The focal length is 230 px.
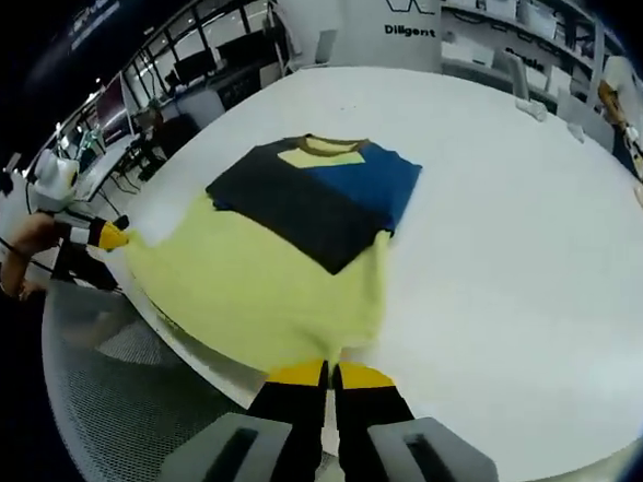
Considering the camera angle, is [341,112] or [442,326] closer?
[442,326]

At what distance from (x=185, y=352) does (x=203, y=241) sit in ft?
0.536

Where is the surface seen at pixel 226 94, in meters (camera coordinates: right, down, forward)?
(-0.906, -1.419, 1.755)

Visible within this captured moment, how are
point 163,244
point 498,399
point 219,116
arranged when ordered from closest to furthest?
point 498,399
point 163,244
point 219,116

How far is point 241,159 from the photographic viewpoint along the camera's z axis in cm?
42.6

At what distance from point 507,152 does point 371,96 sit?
39.1 cm

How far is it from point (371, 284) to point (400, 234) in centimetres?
7.5

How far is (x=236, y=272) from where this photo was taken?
10.54 inches

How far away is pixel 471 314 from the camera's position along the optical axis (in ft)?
0.622

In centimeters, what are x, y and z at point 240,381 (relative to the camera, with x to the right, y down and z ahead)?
(-8.4, 14.2, 19.3)

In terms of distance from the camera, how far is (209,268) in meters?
0.276

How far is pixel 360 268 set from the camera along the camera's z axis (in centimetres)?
24.6

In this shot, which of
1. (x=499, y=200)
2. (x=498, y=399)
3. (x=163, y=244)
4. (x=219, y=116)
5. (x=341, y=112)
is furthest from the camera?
(x=219, y=116)

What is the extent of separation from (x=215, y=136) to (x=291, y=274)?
54.6cm

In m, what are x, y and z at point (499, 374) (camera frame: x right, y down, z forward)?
(0.173, 0.126, 0.145)

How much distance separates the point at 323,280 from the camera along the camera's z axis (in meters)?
0.246

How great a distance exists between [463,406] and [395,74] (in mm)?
996

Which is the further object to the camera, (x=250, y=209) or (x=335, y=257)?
(x=250, y=209)

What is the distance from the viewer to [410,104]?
0.491 meters

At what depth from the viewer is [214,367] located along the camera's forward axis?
8.06 inches

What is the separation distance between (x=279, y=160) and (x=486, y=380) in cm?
43.8

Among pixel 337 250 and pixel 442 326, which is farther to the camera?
pixel 337 250

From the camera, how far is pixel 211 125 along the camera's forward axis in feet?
2.174
